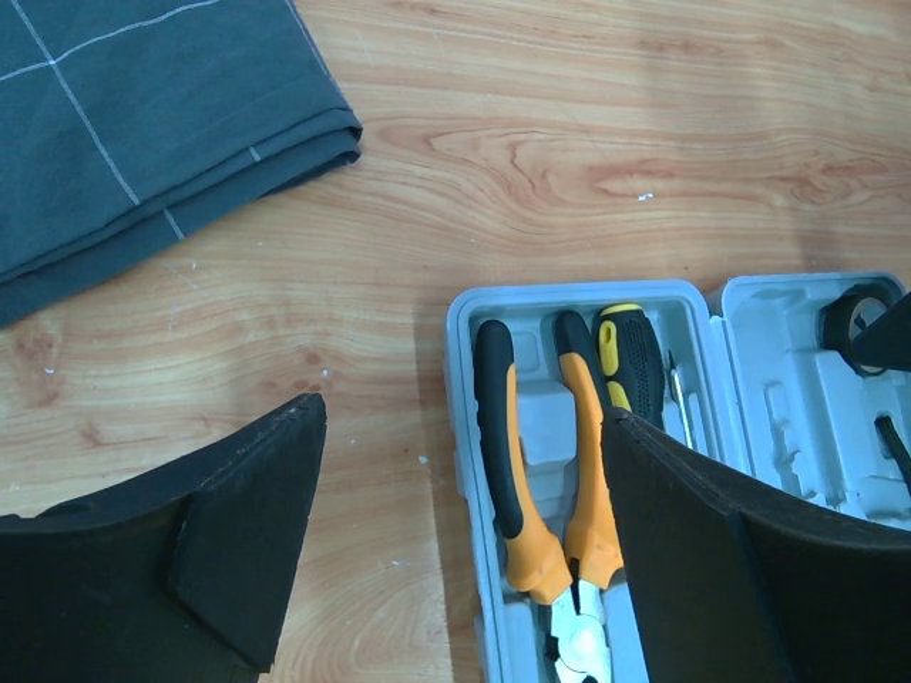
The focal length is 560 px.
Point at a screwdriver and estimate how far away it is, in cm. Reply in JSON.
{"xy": [624, 333], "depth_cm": 22.6}
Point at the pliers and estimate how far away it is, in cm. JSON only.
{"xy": [561, 582], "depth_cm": 20.1}
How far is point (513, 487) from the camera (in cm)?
20.1
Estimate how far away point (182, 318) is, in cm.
20.3
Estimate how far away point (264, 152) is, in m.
0.193
